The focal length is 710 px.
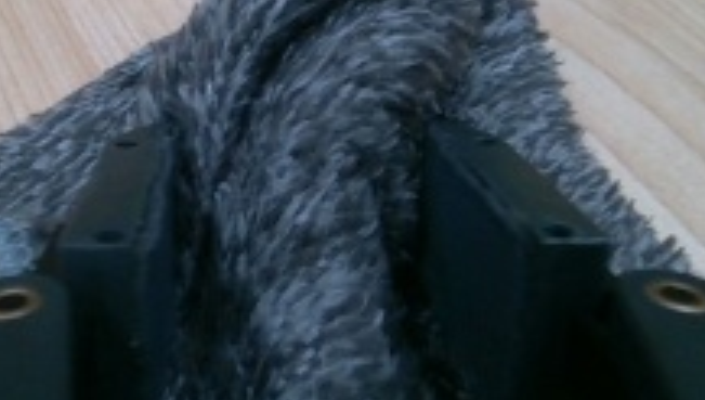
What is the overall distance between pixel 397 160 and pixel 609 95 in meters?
0.07

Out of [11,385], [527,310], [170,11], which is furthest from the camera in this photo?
[170,11]

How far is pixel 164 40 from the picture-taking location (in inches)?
5.51

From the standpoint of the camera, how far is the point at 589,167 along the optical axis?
4.86 inches

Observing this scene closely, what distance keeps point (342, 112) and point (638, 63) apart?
0.09 meters

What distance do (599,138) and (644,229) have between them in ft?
0.09

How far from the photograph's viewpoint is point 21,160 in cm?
10.9

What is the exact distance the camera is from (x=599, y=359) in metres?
0.07

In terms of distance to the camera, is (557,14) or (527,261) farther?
(557,14)

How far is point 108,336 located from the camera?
68 millimetres

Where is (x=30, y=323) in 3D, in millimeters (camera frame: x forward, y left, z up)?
(60, 28, -11)

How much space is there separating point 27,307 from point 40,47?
0.09 metres

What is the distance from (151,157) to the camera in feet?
0.29

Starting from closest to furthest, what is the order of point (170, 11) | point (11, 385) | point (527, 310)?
1. point (11, 385)
2. point (527, 310)
3. point (170, 11)

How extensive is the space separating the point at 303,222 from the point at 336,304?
1.1 centimetres

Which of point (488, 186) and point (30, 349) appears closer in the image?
point (30, 349)

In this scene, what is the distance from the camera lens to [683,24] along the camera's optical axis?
16.3 centimetres

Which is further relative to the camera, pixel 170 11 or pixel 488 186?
pixel 170 11

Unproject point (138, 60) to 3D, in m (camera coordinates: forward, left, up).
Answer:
(0.135, 0.043, 0.028)

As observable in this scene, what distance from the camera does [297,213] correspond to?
9.0 centimetres

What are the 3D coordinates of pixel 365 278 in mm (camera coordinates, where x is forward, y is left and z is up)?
(88, -1, -9)

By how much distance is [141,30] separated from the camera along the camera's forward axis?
5.70 inches

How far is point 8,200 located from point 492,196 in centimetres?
7.2
